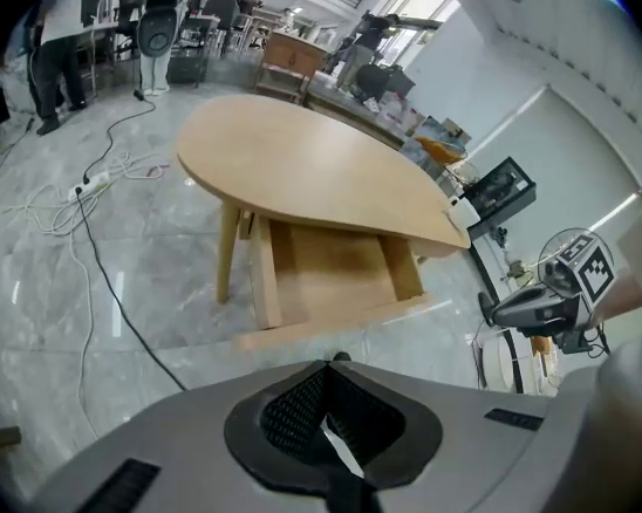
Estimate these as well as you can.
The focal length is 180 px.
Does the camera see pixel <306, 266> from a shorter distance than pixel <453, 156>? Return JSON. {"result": true}
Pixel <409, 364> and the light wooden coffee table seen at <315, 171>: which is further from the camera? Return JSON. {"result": "pixel <409, 364>"}
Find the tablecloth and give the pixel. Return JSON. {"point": null}
